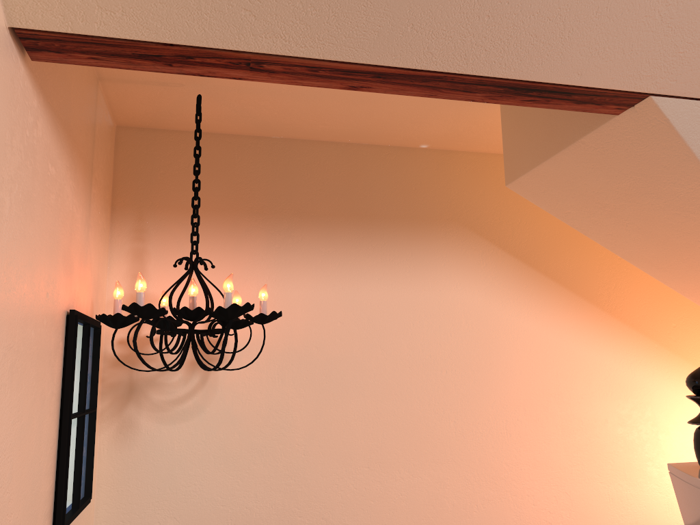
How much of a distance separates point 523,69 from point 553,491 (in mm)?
2021

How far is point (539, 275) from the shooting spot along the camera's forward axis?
2.91 metres

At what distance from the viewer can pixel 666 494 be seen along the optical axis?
2.89m

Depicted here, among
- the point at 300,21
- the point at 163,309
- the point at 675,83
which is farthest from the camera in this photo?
the point at 163,309

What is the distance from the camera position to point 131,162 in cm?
258

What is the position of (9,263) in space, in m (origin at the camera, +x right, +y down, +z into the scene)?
(-0.72, -0.05, 1.28)

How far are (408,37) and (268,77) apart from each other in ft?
1.14

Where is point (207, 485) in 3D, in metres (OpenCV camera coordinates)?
(-0.57, 0.80, 2.44)

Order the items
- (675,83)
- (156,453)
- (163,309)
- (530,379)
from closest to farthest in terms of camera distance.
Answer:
(675,83)
(163,309)
(156,453)
(530,379)

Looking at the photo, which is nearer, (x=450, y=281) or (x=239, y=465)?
(x=239, y=465)

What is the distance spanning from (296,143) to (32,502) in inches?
71.5

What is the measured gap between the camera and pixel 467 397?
273 cm

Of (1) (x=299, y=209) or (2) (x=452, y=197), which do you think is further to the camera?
(2) (x=452, y=197)

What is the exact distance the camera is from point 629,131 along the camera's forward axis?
1.73m

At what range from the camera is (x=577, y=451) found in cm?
282

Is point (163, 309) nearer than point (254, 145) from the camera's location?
Yes

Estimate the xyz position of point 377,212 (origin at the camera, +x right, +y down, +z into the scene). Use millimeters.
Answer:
(127, -342, 2785)

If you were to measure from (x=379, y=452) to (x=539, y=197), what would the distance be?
1248 millimetres

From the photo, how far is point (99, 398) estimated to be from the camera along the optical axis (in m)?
2.38

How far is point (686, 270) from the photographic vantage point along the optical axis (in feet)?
7.34

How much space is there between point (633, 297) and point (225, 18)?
2.48 m

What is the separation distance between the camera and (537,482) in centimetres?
276

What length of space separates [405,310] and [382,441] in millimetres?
581
